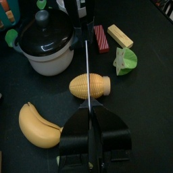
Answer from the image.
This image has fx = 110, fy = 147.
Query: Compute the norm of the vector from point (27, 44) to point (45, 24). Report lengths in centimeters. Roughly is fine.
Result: 4 cm
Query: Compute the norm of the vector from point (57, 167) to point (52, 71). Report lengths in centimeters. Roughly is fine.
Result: 13 cm
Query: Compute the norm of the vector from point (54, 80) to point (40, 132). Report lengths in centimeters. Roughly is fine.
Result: 9 cm
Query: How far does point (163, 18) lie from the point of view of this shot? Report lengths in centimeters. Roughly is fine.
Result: 32 cm
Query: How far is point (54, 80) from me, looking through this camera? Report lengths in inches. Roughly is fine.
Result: 9 in
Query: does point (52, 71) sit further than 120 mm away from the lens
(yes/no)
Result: yes
